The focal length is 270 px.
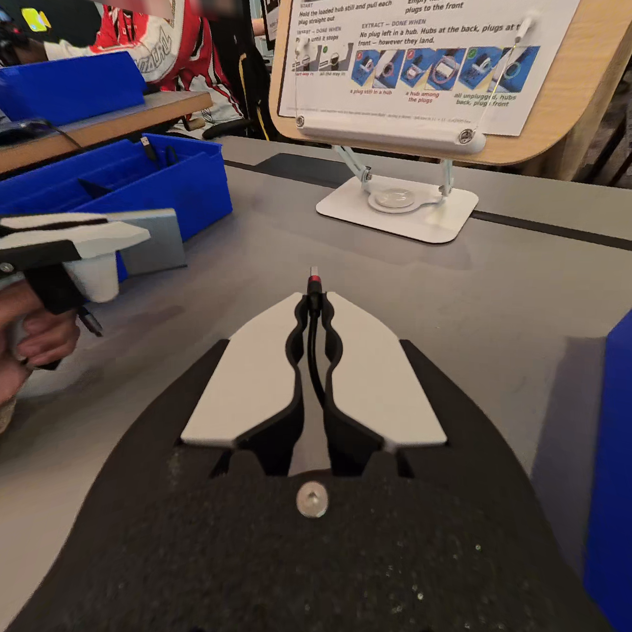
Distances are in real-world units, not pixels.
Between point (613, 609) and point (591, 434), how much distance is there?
0.358 ft

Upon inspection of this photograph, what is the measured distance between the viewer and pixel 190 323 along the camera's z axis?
30.1 cm

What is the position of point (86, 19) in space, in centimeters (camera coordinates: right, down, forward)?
(-226.0, -291.8, 261.0)

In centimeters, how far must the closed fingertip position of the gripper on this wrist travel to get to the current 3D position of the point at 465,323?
19.6

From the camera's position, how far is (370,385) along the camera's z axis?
78 millimetres

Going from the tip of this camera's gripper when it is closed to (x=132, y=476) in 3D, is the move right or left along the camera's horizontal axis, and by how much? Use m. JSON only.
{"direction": "left", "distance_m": 0.038}

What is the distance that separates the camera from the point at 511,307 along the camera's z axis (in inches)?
10.80

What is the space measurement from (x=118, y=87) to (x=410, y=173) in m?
0.771

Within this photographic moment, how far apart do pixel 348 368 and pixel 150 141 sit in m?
0.605

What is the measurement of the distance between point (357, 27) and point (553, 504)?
1.490ft

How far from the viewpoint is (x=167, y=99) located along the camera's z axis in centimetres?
73.4

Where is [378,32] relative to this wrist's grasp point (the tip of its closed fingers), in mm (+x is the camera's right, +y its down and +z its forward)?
(65, -283, 131)

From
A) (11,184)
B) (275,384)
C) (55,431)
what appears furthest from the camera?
(11,184)

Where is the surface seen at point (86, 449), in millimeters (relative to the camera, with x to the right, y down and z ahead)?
(-188, 109, 217)

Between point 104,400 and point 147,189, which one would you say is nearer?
point 104,400

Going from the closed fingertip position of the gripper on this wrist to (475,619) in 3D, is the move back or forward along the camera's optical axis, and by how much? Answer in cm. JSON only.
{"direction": "back", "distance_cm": 10.6}

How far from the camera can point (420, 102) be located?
27.0 cm

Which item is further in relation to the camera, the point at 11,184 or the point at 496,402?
the point at 11,184

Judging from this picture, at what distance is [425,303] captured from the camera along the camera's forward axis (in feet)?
0.950

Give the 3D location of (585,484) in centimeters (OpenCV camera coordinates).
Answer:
(17.5, 10.9, 17.2)

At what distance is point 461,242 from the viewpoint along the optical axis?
35.6 centimetres

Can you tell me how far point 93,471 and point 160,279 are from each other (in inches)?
9.20

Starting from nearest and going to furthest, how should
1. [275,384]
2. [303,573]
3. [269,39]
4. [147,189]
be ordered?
[303,573]
[275,384]
[147,189]
[269,39]

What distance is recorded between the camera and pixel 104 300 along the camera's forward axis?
22.3 cm

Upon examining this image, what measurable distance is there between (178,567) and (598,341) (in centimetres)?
34.1

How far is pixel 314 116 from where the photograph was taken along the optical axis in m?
0.314

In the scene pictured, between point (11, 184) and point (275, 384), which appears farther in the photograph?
point (11, 184)
